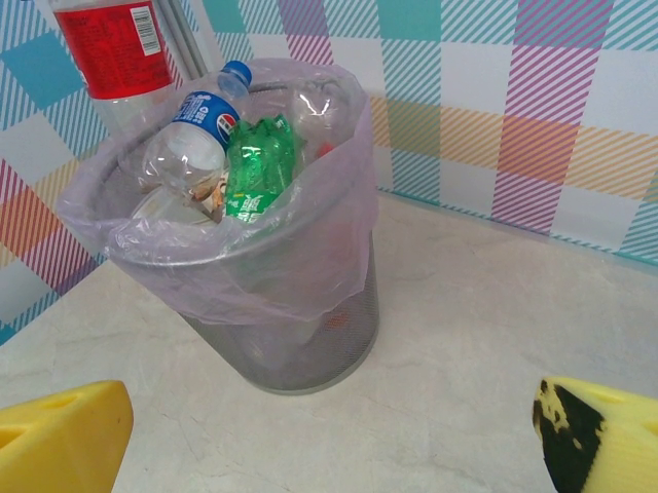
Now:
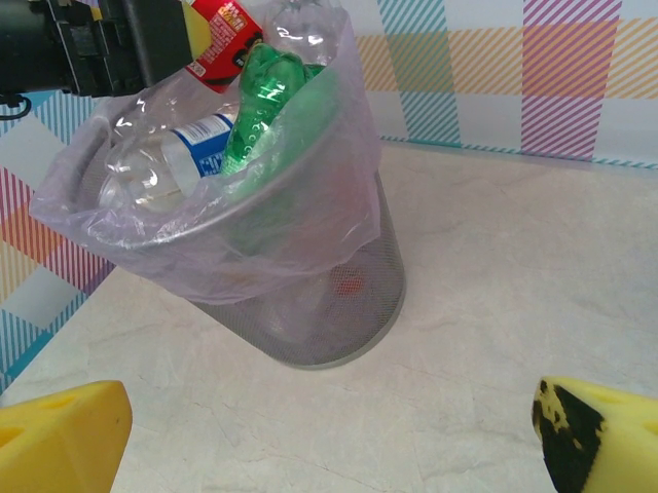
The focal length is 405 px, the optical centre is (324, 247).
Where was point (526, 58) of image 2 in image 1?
[504, 140]
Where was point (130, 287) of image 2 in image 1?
[107, 292]
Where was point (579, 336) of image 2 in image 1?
[525, 387]
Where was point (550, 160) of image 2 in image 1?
[515, 229]
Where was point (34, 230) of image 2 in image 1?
[19, 223]
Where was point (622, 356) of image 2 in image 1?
hidden
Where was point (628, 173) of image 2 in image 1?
[578, 250]
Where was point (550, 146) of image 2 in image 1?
[516, 217]
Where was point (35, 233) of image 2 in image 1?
[19, 226]
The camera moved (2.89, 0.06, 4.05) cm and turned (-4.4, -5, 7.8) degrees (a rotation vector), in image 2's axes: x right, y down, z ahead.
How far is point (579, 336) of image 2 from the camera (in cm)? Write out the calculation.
Match in image 1: (525, 387)
Lens distortion: small
With the camera's turn undone = (525, 387) rotated by (4.4, 5, -7.8) degrees = (582, 328)
Disparity in y = 328 - 336 = -8 px, too small to triangulate
Depth ≈ 38.8 cm
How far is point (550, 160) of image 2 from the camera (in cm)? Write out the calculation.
Match in image 1: (515, 229)
Lens distortion: small
With the camera's turn undone = (515, 229) rotated by (4.4, 5, -7.8) degrees = (555, 166)
Disparity in y = 166 - 160 = 6 px, too small to triangulate
Depth ≈ 53.4 cm
